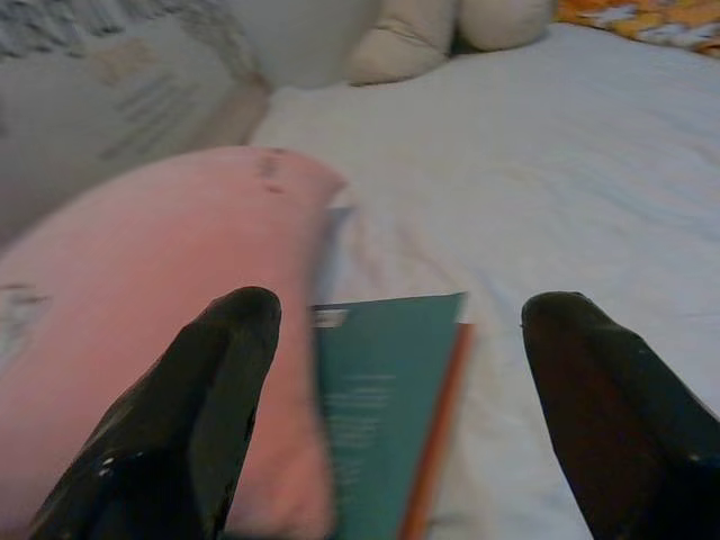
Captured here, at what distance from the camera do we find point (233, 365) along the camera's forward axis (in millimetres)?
75

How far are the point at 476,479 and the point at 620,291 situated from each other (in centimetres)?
18.6

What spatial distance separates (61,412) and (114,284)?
0.077 metres

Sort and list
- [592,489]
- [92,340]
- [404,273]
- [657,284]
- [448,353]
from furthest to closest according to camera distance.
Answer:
[404,273] > [657,284] > [448,353] > [92,340] > [592,489]

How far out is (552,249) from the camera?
0.407 metres

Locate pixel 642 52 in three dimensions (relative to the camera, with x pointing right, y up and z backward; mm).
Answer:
(486, 386, -796)

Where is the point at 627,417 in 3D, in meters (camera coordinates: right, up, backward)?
(0.037, -0.020, -0.064)

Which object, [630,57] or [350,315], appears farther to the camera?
[630,57]

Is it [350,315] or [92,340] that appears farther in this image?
[350,315]

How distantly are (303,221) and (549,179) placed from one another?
301 millimetres

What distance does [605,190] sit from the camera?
465 mm

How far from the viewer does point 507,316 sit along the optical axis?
35.1cm

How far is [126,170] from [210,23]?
23.71 inches

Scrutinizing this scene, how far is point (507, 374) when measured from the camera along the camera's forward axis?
1.011 feet

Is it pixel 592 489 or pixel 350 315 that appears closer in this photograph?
pixel 592 489

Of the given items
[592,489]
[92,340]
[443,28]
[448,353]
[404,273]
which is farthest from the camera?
[443,28]

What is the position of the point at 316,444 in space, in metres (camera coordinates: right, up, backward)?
(-0.024, -0.085, -0.225)

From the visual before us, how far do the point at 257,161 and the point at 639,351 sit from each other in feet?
1.293

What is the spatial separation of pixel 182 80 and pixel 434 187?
1.816ft

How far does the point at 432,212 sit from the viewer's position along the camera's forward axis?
513mm

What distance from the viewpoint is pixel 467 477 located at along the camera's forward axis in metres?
0.262

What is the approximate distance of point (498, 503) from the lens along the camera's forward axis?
0.815 feet

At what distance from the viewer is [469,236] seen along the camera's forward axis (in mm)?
455
